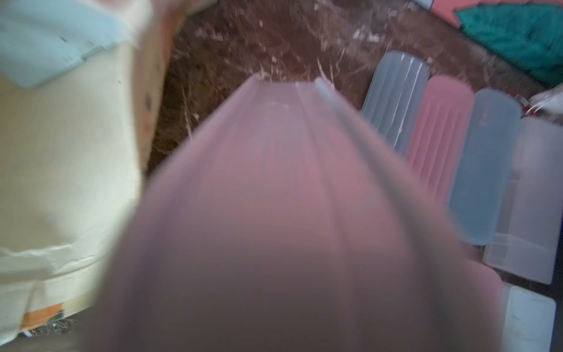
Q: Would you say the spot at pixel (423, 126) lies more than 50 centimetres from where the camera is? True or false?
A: False
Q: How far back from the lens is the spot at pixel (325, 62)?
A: I'd estimate 31.5 centimetres.
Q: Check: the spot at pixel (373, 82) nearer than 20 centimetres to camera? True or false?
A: False
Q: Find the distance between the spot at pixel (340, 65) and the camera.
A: Close to 31.6 centimetres.
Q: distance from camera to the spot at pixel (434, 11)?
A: I'd say 34.1 centimetres.
